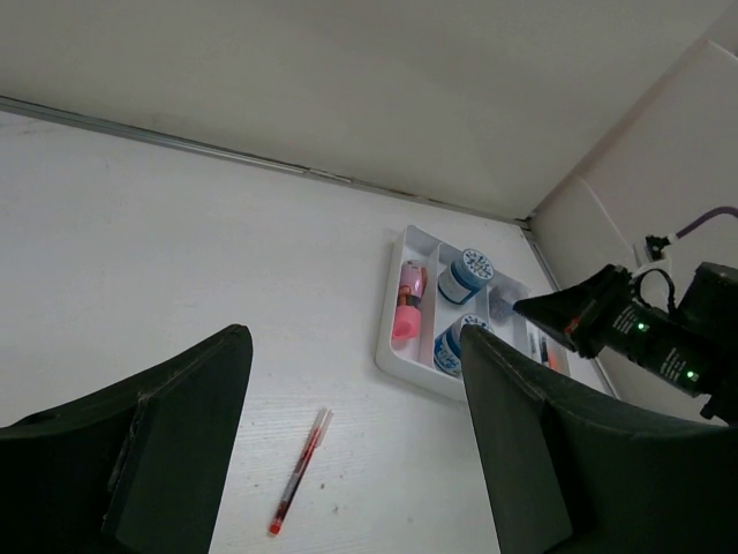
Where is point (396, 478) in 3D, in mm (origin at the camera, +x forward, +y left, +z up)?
(515, -27, -223)

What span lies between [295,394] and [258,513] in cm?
13.1

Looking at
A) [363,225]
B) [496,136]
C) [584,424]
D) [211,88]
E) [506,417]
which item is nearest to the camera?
[584,424]

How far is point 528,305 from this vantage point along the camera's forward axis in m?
0.539

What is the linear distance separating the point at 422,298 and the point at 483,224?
32.9 centimetres

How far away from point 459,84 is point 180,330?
563mm

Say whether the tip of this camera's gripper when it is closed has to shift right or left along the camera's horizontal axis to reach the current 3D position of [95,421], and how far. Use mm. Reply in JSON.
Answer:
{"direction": "left", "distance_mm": 38}

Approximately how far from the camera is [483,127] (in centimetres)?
81.1

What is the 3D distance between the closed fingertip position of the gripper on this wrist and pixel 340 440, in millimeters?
398

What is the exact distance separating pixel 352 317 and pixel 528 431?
54.5cm

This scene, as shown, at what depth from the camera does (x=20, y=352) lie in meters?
0.415

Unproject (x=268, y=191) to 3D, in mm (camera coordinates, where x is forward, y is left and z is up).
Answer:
(699, 162, 143)

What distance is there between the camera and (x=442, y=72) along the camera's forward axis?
699 mm

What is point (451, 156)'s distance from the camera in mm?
850

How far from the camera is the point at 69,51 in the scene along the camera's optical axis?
1.808ft

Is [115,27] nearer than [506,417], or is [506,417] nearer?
[506,417]

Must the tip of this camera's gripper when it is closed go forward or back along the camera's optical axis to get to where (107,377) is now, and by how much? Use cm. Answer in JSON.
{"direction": "forward", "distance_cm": 28.8}

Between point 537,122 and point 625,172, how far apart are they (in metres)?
0.215

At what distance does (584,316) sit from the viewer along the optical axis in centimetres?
47.6

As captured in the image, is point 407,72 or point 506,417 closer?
point 506,417

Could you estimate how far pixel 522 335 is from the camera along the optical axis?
2.502ft

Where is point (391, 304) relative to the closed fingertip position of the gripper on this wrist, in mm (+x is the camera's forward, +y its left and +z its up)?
(484, -33, -12)

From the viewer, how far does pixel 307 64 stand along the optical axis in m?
0.638

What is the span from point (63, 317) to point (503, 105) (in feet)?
2.360

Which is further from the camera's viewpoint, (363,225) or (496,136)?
(496,136)

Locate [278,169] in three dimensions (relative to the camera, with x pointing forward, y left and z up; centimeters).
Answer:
(74.2, 15.5, 18.8)

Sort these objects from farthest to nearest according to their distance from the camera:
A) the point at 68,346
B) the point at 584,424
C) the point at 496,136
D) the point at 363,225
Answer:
the point at 496,136, the point at 363,225, the point at 68,346, the point at 584,424
